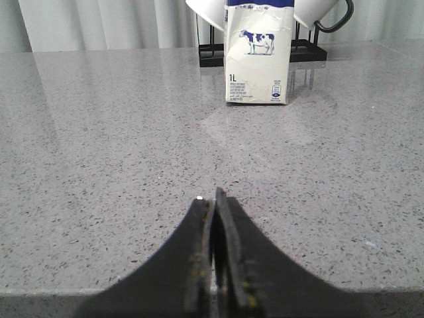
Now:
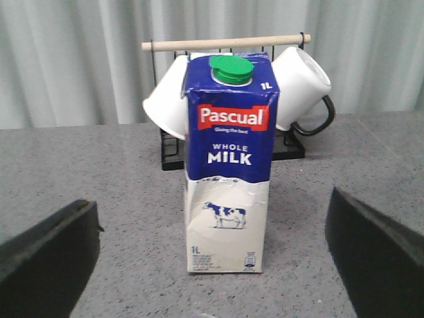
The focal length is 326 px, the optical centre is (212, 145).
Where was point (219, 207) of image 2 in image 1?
[252, 34]
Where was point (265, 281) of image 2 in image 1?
[288, 108]
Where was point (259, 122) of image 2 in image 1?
out of view
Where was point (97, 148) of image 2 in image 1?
[143, 58]
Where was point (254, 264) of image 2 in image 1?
[279, 94]
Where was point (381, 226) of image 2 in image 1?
on the gripper
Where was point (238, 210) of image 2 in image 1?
[267, 35]
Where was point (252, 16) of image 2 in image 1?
out of view
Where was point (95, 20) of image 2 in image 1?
out of view
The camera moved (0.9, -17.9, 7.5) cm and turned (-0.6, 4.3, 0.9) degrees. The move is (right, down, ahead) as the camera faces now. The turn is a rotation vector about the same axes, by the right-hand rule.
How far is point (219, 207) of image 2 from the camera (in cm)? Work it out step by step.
Match in image 1: (252, 34)
Lens distortion: small
Without the rotation = (252, 34) rotated by (0.6, -4.3, -0.9) degrees = (226, 30)
Shift in y = 30 - 207 = -177 px
Pixels from centre = 30 - 145 = -115 px
Depth = (focal length * move down - pixels from centre * move ahead) / shift = (326 * (-17.9) - (-115) * 7.5) / (-177) = (-5835.4 - (-862.5)) / (-177) = -4972.9 / (-177) = 28.1 cm
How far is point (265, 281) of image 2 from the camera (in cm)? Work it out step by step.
Match in image 1: (288, 108)
Lens distortion: small
Without the rotation = (288, 108) rotated by (0.6, -4.3, -0.9) degrees = (262, 104)
Shift in y = 104 - 281 = -177 px
Pixels from centre = 104 - 145 = -41 px
Depth = (focal length * move down - pixels from centre * move ahead) / shift = (326 * (-17.9) - (-41) * 7.5) / (-177) = (-5835.4 - (-307.5)) / (-177) = -5527.9 / (-177) = 31.2 cm
